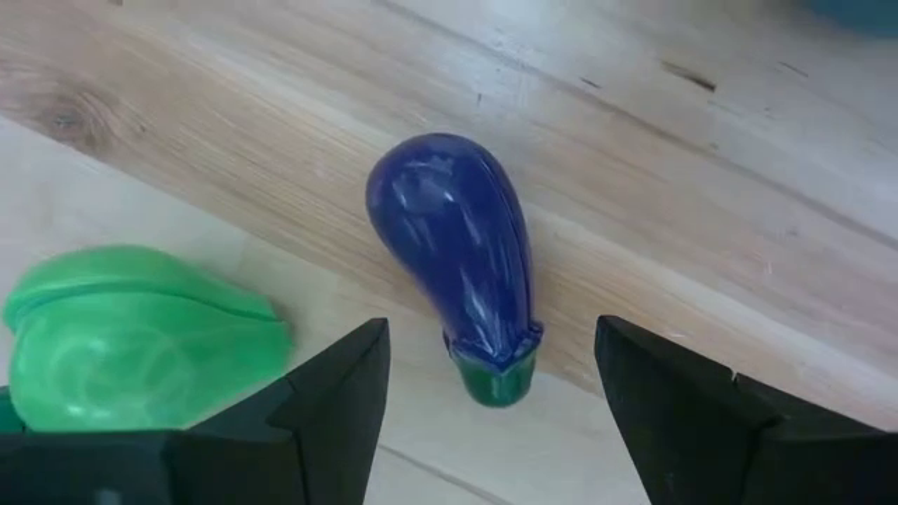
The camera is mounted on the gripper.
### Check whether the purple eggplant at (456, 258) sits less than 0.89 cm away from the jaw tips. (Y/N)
N.

